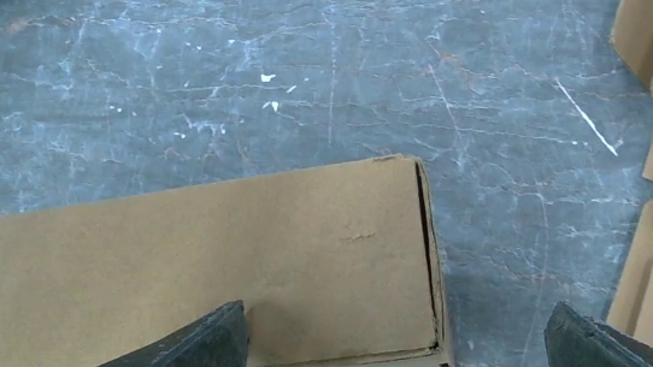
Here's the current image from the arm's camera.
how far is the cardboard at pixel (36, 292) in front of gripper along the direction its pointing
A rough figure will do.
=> Approx. 1 centimetre
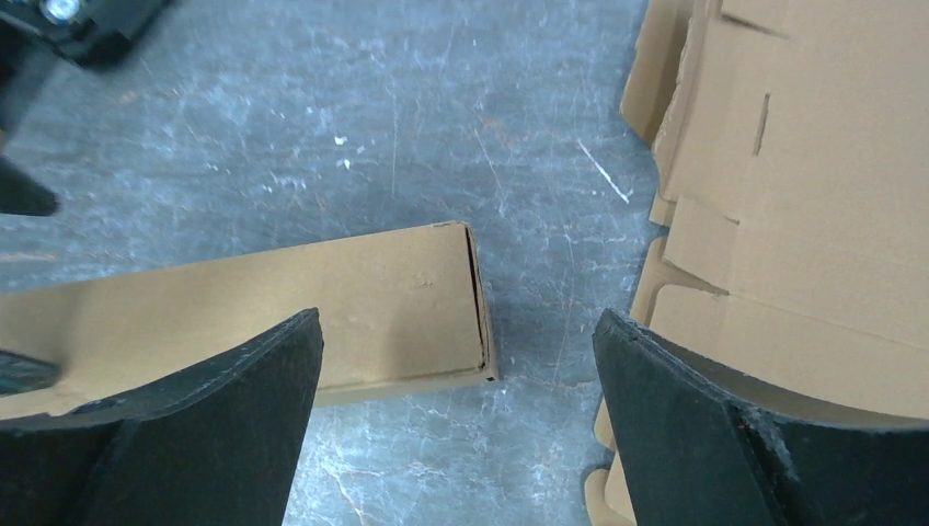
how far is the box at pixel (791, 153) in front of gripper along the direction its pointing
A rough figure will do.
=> Approx. 22 centimetres
